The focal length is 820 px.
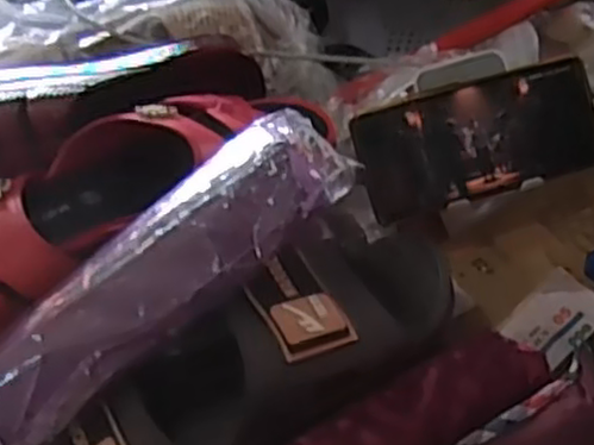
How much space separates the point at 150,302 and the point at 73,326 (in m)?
0.037

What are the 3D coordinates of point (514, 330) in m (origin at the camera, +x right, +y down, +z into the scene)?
(0.130, 0.064, 0.474)

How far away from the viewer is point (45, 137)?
51.9 centimetres

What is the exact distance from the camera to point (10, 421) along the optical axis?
0.418m

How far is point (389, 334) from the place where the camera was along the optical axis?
1.419 ft

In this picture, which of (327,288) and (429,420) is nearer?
(429,420)

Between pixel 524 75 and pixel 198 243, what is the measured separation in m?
0.246

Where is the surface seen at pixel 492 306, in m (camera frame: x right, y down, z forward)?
(0.125, 0.054, 0.515)

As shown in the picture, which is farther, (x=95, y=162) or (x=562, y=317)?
(x=95, y=162)

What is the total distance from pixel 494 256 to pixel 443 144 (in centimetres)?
8.2

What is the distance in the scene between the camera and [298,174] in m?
0.420

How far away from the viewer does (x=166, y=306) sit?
0.420 meters

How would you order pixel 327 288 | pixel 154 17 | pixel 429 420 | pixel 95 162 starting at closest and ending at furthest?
pixel 429 420 → pixel 327 288 → pixel 95 162 → pixel 154 17

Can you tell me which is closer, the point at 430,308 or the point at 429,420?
the point at 429,420

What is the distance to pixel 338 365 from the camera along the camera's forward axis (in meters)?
0.421

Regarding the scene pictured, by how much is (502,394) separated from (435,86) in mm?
230

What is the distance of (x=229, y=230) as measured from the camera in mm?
419

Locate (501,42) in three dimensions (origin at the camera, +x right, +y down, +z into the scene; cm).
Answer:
(15.9, -14.1, 63.4)

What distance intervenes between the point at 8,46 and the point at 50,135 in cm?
13.1

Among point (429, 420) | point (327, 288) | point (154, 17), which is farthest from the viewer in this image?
point (154, 17)

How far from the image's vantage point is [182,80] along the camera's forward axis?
0.542 meters

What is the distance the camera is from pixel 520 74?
20.71 inches

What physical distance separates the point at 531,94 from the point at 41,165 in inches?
11.90
